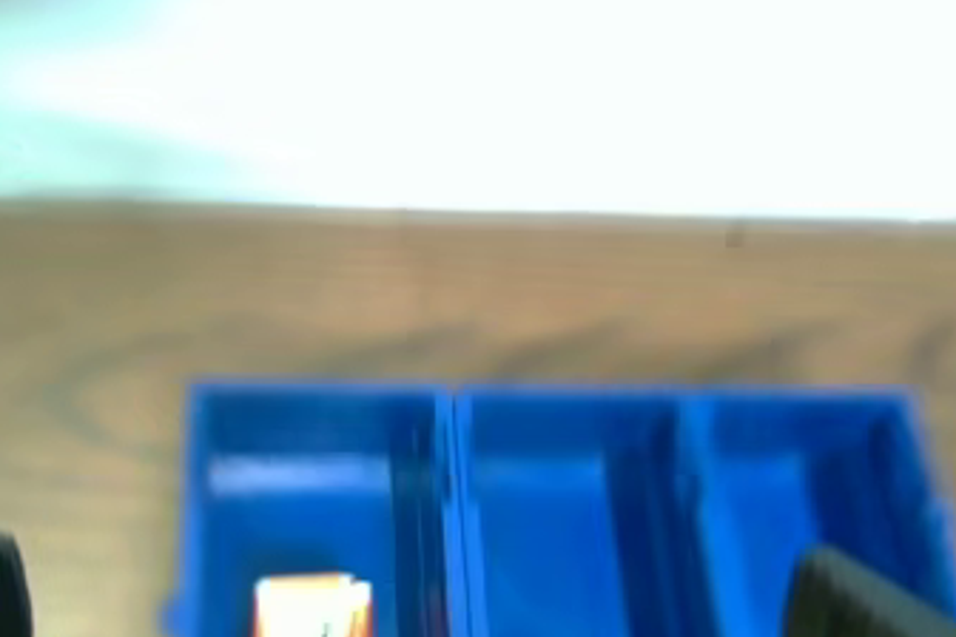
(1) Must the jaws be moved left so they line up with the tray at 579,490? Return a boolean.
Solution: False
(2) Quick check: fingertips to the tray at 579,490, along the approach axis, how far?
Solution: Something like 269 millimeters.
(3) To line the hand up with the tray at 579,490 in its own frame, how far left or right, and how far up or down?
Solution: Move the gripper 72 millimeters to the right and 212 millimeters down.
